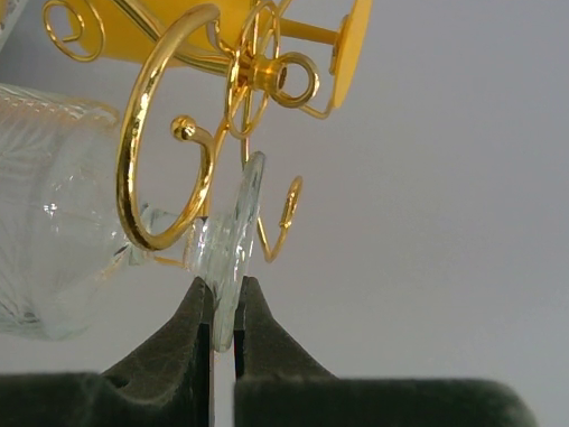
What's the camera depth reading for the spot at (528, 101) in cm? Answer in a sentence.
Seen from the camera, the spot at (528, 101) lies at a depth of 42.6 cm.
Tell me the distance from the camera to the spot at (343, 159). Report lengths in cm. Answer in a sentence.
The spot at (343, 159) has a depth from the camera of 43.2 cm.
If you measured from the camera, how much farther would the spot at (372, 70) be than the spot at (178, 318) in cm? Answer in a sentence.
The spot at (372, 70) is more remote from the camera than the spot at (178, 318) by 35.2 cm.
Does the spot at (16, 268) lie beyond 26 cm of the camera?
No
So how far away from us is the spot at (442, 16) in this picture in cm? Answer in a sentence.
As far as I can tell, the spot at (442, 16) is 46.1 cm from the camera.
If I'm looking through this camera, how far away is the spot at (272, 351) in cm? Tell me briefly.
The depth at the spot at (272, 351) is 8.5 cm.
